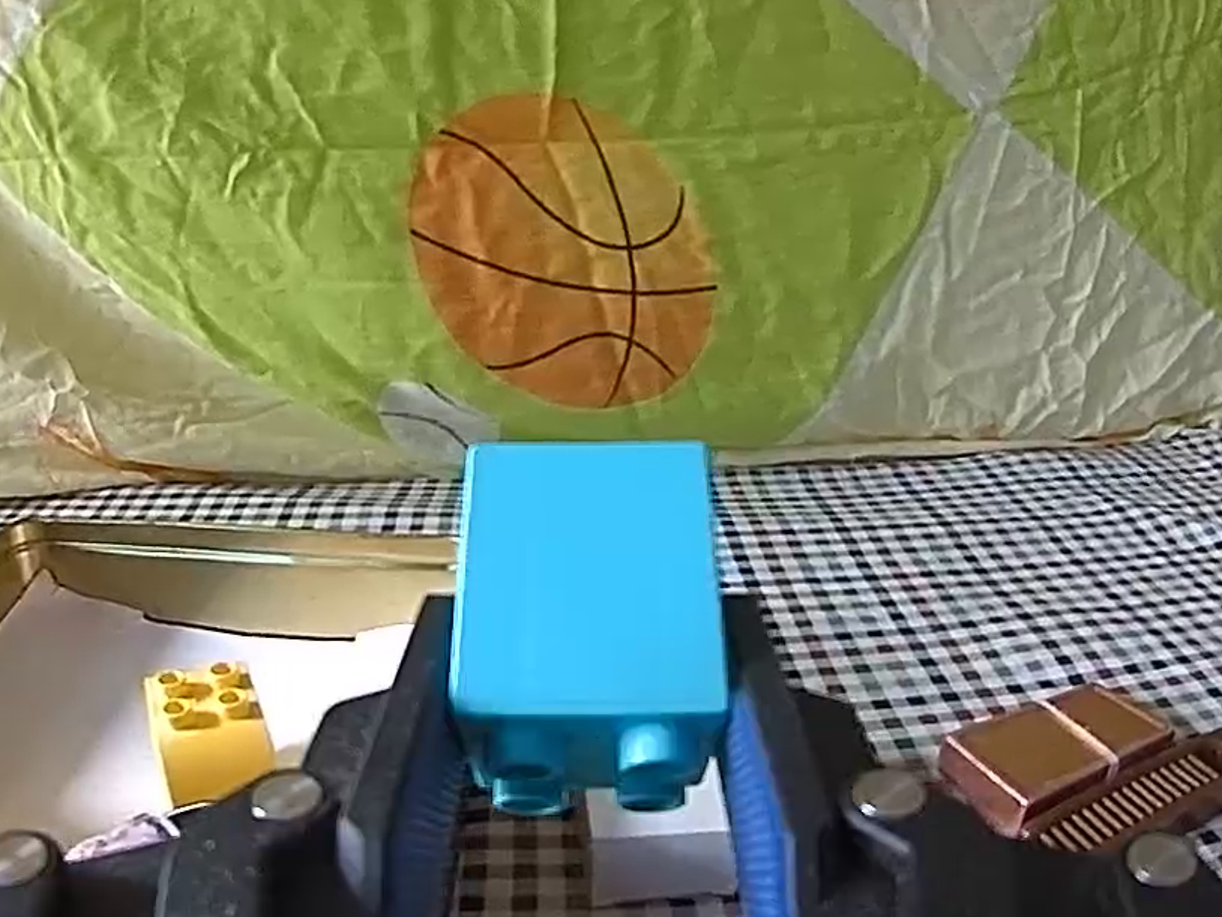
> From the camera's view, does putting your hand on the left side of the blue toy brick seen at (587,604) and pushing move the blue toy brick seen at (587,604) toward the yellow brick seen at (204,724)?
no
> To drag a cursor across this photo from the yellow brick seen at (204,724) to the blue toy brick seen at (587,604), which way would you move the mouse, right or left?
right
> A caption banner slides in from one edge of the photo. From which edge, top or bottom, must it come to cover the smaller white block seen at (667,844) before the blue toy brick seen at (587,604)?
bottom
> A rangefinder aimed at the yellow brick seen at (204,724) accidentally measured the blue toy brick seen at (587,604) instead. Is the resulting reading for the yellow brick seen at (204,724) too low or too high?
too low
